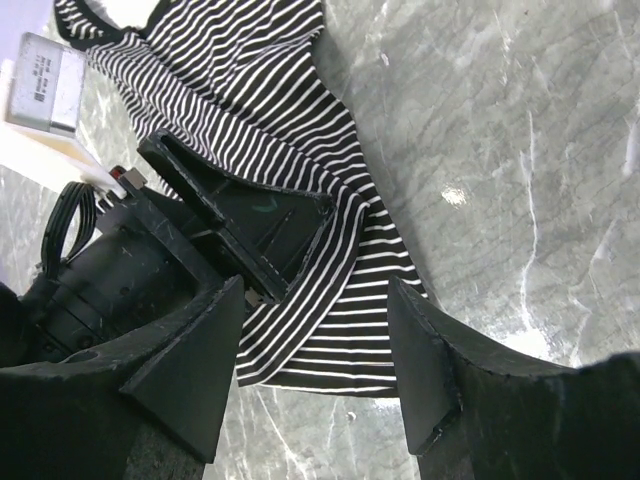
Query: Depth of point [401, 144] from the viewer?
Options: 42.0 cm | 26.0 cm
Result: 26.0 cm
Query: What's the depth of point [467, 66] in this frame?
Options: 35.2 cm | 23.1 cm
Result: 23.1 cm
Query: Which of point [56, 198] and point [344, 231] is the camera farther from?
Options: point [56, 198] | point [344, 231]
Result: point [56, 198]
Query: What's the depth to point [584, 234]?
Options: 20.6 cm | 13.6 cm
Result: 20.6 cm
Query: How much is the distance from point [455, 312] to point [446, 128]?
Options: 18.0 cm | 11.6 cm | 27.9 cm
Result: 11.6 cm
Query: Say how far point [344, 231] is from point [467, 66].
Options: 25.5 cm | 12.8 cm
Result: 12.8 cm
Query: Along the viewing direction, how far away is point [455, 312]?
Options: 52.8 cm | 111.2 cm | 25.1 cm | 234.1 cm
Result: 25.1 cm
